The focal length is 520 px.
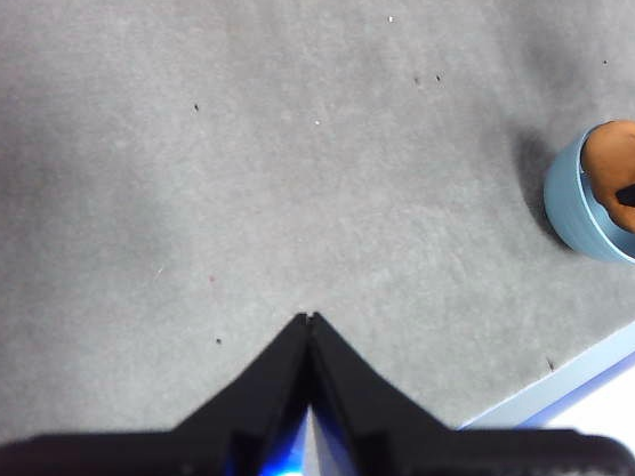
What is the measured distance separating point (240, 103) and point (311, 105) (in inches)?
2.11

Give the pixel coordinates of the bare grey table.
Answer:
(220, 156)

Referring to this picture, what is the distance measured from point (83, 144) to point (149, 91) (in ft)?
0.17

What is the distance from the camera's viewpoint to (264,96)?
35.2 centimetres

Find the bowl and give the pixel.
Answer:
[571,195]

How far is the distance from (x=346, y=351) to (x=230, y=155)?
243mm

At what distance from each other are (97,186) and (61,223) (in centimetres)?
2.8

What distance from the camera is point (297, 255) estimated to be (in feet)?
1.10

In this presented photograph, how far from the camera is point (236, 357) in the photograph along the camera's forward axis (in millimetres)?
302

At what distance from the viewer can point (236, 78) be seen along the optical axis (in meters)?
0.35

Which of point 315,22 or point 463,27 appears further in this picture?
point 463,27

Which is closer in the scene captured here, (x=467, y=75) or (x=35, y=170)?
(x=35, y=170)

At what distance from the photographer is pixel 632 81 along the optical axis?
57.1 cm

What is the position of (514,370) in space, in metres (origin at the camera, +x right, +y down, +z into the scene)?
(0.148, 0.099, 0.397)

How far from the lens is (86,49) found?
303 mm

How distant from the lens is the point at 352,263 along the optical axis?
0.35 meters

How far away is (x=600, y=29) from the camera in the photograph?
0.57 meters

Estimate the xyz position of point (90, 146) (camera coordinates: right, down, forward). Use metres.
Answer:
(-0.128, -0.052, 0.291)
